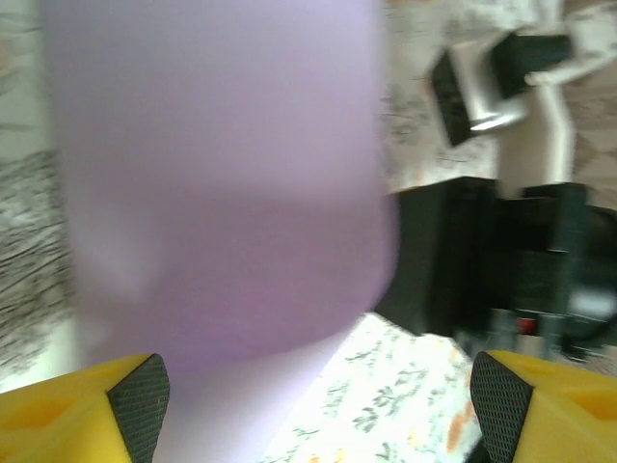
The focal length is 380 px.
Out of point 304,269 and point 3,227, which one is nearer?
point 3,227

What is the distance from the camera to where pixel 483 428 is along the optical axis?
89 millimetres

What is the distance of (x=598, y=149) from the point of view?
0.587 meters

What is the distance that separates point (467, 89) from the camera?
15.2 centimetres

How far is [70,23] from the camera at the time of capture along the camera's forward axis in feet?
0.339

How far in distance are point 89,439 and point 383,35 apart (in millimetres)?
228

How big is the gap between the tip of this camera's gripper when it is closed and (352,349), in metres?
0.136

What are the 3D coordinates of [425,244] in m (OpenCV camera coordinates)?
(0.043, 0.005, 0.142)

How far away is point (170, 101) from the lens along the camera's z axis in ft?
0.415

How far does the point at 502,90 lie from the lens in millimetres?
145

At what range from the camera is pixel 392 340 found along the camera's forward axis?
0.259m

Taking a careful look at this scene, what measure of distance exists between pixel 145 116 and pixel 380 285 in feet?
0.333

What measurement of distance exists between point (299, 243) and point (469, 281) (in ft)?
0.252

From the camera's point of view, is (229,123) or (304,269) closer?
(229,123)

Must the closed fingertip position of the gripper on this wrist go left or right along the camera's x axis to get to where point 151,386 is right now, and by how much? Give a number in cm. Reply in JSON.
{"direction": "left", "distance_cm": 3.9}

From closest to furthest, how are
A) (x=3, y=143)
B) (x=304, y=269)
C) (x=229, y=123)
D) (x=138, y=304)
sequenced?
1. (x=3, y=143)
2. (x=138, y=304)
3. (x=229, y=123)
4. (x=304, y=269)

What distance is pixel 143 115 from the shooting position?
4.73 inches

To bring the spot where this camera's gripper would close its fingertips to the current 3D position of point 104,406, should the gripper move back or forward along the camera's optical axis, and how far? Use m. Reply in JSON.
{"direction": "back", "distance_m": 0.025}

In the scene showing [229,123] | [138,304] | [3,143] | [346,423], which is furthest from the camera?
[346,423]

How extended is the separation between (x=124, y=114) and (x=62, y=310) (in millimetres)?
62

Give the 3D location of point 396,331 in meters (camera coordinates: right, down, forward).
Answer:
(0.059, 0.069, 0.262)

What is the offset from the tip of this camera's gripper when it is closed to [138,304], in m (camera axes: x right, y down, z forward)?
(-0.060, -0.010, 0.031)

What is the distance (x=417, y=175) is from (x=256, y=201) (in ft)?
0.481

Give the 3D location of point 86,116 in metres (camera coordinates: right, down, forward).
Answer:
(-0.066, -0.034, 0.108)

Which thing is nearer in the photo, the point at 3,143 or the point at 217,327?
the point at 3,143

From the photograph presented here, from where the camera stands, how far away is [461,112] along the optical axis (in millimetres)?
166
